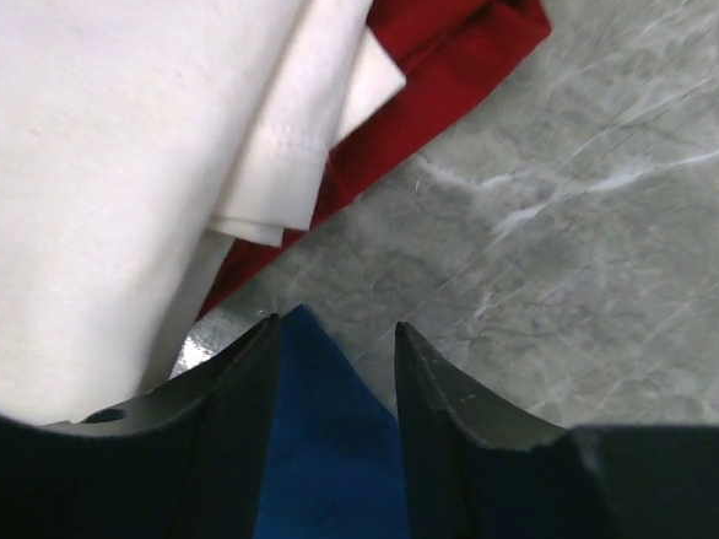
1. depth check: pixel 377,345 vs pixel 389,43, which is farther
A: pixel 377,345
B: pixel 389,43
A
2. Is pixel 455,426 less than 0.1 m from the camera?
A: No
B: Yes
B
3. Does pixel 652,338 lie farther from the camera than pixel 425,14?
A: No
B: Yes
B
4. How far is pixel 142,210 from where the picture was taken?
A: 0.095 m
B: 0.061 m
A
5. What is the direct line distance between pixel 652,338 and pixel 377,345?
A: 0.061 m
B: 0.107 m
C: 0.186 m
B
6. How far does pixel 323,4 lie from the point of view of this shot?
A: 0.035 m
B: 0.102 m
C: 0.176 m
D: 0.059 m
B
